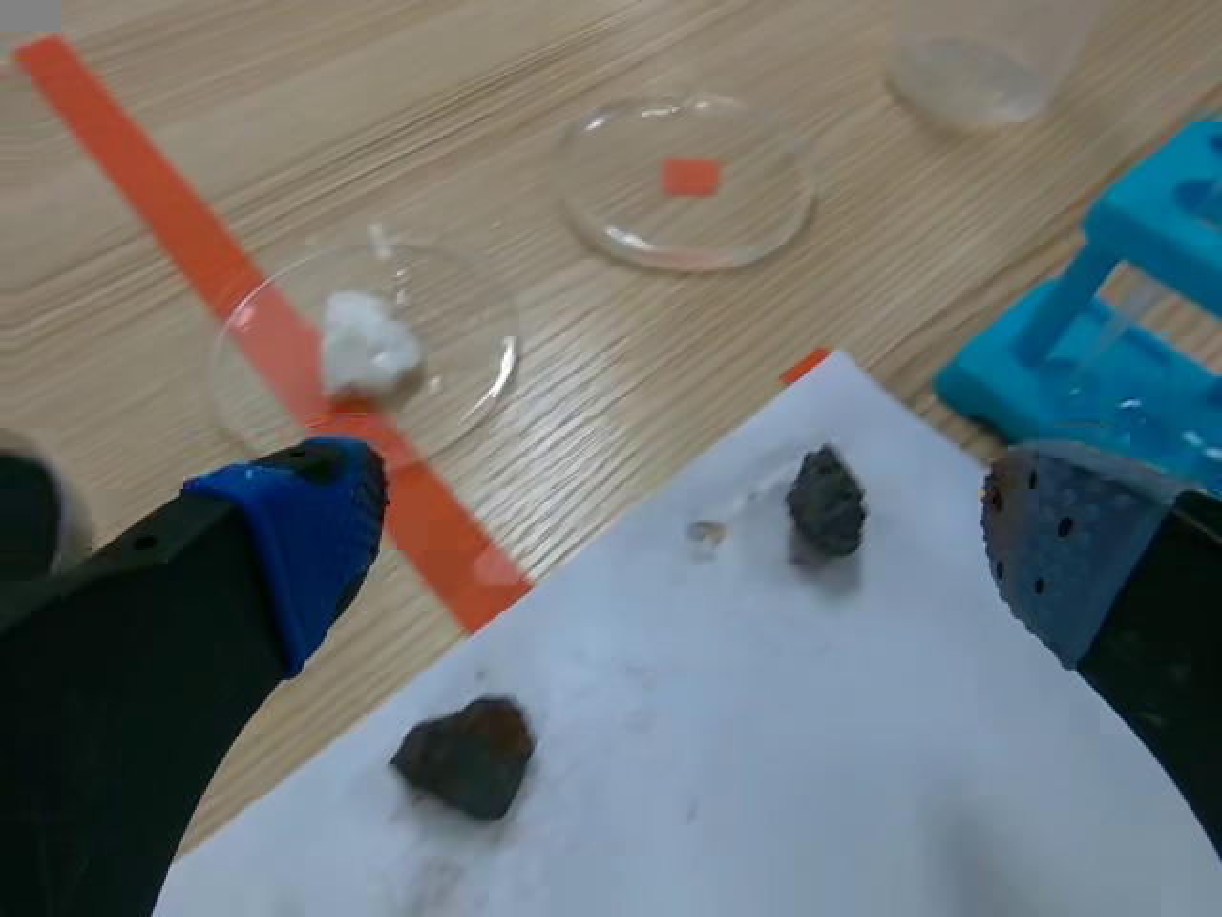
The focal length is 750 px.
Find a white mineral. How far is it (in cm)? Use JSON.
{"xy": [367, 346], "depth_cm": 20.9}
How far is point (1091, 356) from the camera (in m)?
0.20
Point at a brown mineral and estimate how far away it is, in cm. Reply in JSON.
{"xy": [468, 749], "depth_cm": 14.9}
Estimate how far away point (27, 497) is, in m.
0.19
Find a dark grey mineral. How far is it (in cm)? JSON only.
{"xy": [823, 503], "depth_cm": 18.2}
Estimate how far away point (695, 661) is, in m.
0.18
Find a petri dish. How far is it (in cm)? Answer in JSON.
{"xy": [686, 176], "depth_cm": 27.0}
